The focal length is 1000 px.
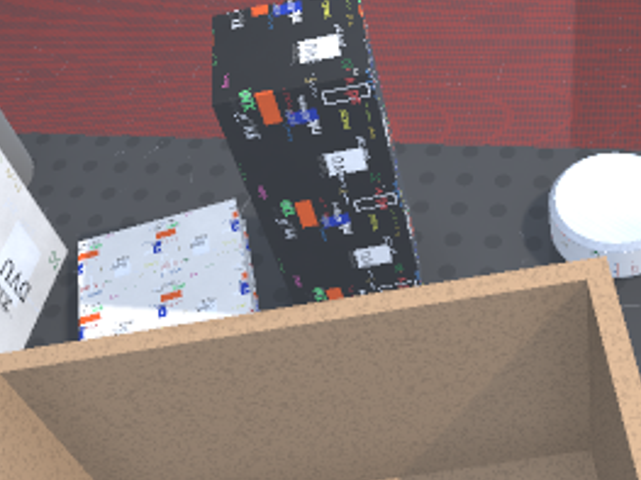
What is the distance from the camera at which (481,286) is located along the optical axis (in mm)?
454

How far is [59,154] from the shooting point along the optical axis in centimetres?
83.4

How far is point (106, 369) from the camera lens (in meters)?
0.485

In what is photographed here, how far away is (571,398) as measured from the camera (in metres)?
0.524

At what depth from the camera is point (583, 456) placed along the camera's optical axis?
569 millimetres

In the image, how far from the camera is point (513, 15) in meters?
1.754

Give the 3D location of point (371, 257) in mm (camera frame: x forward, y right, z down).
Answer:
(603, 31, 10)

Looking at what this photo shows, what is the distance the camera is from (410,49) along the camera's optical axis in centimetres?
175.5

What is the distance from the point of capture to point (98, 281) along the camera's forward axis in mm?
704

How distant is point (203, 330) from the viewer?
0.473 meters
